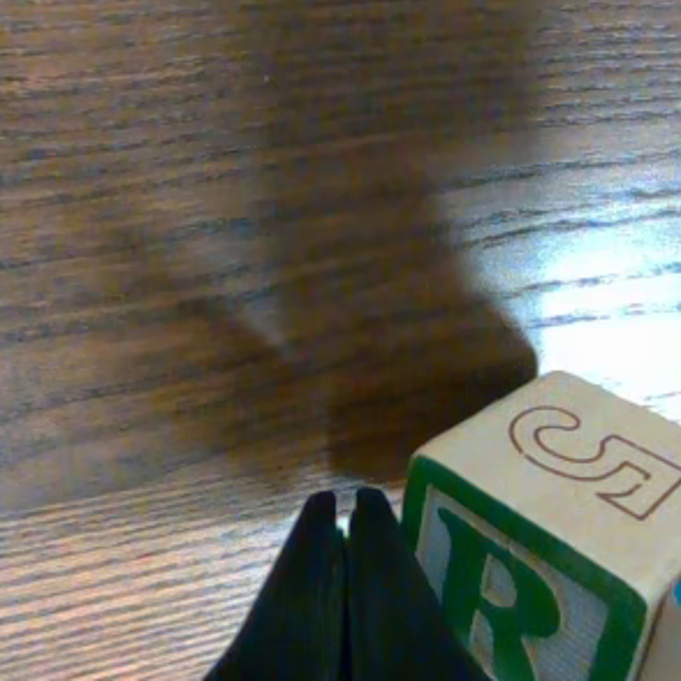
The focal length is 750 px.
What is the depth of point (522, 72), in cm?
9.1
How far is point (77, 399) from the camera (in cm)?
8.6
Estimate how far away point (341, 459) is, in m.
0.102
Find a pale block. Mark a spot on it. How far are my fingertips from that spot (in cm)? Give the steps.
Where the fingertips would meet: at (346, 531), depth: about 9.5 cm
Pale block: at (570, 496), depth: about 7.9 cm
Forward = object depth - fingertip depth = 7.9 - 9.5 = -1.6 cm
Right of the fingertips: about 2.4 cm
Down from the fingertips: about -0.9 cm
Distance = sqrt(forward^2 + right^2 + down^2) = sqrt((-1.6)^2 + 2.4^2 + (-0.9)^2) = 3.0 cm
